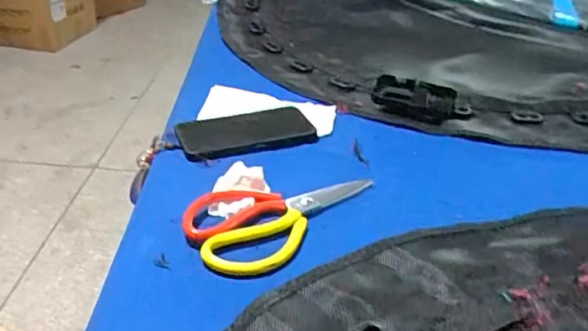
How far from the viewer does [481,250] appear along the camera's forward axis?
55.2cm

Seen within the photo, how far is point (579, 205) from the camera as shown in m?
0.622

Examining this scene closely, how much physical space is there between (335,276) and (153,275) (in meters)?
0.162

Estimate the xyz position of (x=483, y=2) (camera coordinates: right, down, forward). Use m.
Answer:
(0.389, -0.337, 1.209)

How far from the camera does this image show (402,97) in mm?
807

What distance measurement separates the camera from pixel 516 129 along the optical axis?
79.6 cm

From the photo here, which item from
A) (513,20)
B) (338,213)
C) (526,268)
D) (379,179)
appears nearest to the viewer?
(526,268)

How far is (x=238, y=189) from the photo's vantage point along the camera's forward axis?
59.1 cm

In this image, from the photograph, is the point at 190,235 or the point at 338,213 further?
the point at 338,213

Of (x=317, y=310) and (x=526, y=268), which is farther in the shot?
(x=526, y=268)

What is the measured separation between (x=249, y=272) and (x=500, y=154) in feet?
1.219

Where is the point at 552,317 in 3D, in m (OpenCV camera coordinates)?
(0.205, 0.120, 0.486)

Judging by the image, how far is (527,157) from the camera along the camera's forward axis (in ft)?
2.314

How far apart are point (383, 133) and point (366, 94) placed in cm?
11.5

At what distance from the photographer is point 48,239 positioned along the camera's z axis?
1.610 meters

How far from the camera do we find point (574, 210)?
60.6 centimetres

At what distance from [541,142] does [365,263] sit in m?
0.363

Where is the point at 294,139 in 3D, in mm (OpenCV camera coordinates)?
(-1, -32, 702)

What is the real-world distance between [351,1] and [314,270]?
75.6cm

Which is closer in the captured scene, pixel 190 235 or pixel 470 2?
pixel 190 235

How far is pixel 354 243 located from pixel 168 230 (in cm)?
18.0

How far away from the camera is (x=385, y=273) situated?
1.697 ft

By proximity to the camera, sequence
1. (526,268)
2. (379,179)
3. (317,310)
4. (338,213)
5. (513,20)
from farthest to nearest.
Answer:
(513,20) → (379,179) → (338,213) → (526,268) → (317,310)
